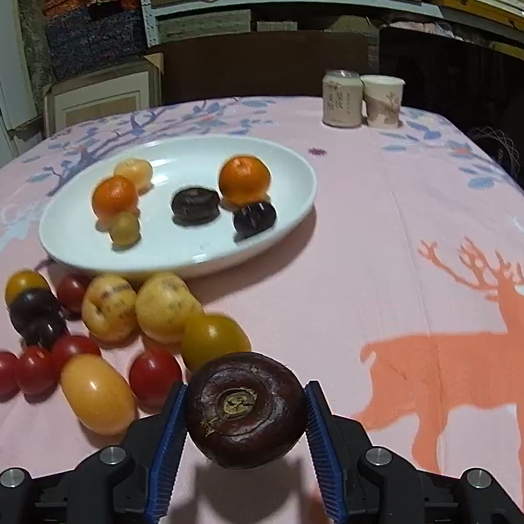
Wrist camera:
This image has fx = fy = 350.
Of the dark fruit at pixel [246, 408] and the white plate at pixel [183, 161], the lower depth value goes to the dark fruit.
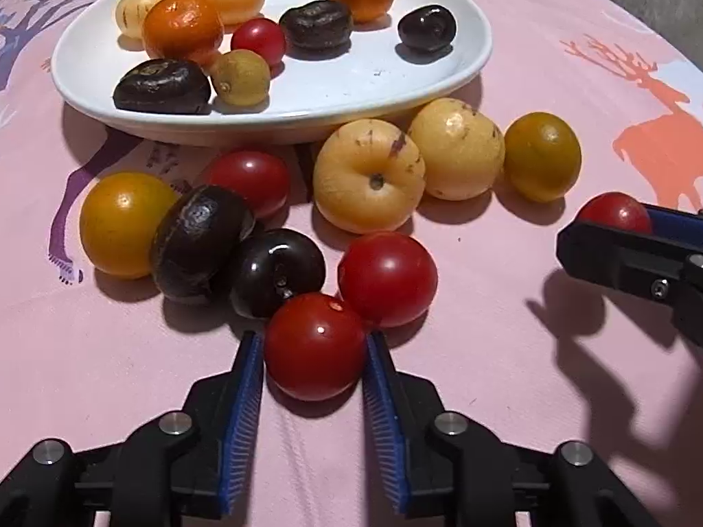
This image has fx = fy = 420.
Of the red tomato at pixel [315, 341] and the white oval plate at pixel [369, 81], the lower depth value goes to the red tomato.
